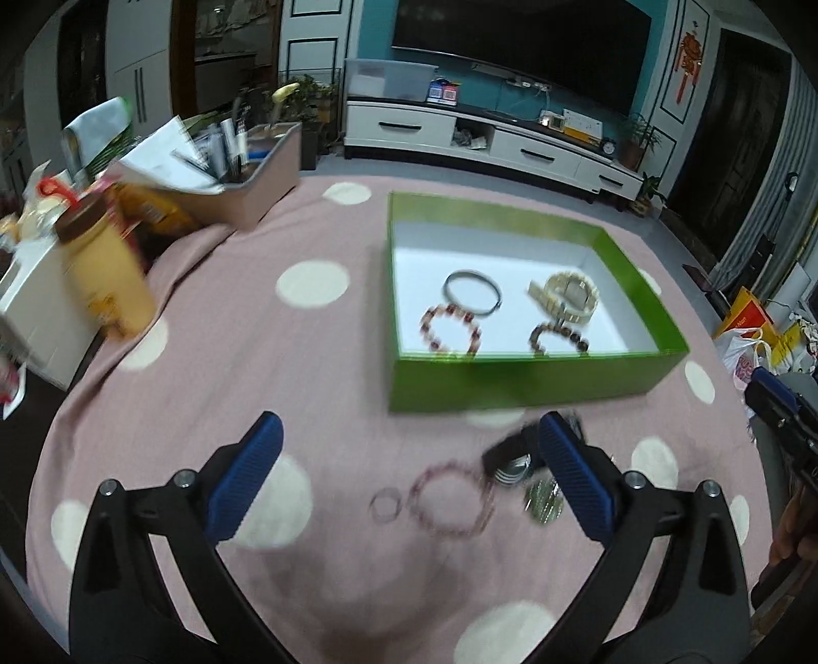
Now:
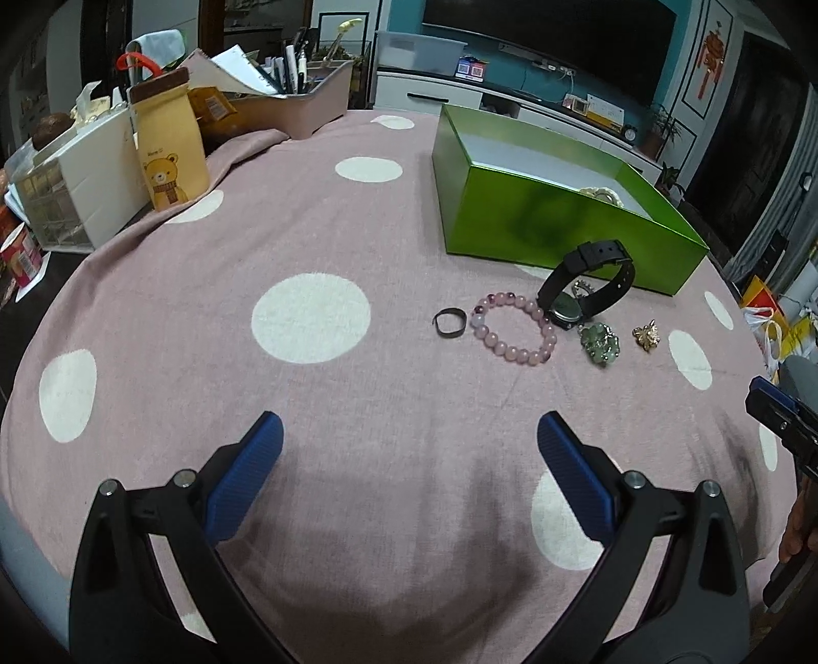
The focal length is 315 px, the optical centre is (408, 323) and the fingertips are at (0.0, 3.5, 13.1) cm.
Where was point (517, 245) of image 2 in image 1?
[465, 394]
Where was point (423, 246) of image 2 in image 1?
[364, 406]
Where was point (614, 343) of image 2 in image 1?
[558, 502]
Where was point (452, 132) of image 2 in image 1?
[390, 255]
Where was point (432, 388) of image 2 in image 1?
[366, 572]
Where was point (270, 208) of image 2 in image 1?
[212, 354]
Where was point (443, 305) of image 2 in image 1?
[380, 485]
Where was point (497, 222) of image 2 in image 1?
[438, 387]
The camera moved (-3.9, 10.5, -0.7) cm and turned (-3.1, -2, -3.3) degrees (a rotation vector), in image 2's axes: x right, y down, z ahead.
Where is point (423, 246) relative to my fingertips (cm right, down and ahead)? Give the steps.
Match in image 1: (364, 406)
Lens distortion: small
With the camera's turn undone = (364, 406) rotated by (3.1, 2, 3.3) degrees = (371, 385)
Shift in y = 385 - 246 = 139 px
Pixels from centre = 385 - 323 = 62 px
Depth = (focal length * move down - pixels from centre * move ahead) / shift = (315 * 10.5 - 62 * (-0.7)) / 139 = (3307.5 - (-43.4)) / 139 = 3350.9 / 139 = 24.1 cm
Right of the camera = (x - centre x) * depth / focal length = (423 - 408) * 24.1 / 315 = 1.1 cm
Down from the camera = (y - centre y) * depth / focal length = (246 - 323) * 24.1 / 315 = -5.9 cm
From the fingertips = (right, down, depth) - fingertips = (1.1, -5.9, 24.1) - (0.0, 3.5, 13.1) = (1.1, -9.4, 11.0) cm
Would the fingertips close on that exact spot? no
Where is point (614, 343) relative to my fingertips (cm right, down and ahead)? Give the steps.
Match in image 1: (558, 502)
Lens distortion: too large to triangulate
Depth ≈ 18.1 cm
Right of the camera ≈ 14.0 cm
Down from the camera ≈ 1.3 cm
From the fingertips = (right, down, depth) - fingertips = (14.0, 1.3, 18.1) - (0.0, 3.5, 13.1) = (14.0, -2.2, 5.0) cm
Would the fingertips close on that exact spot? no
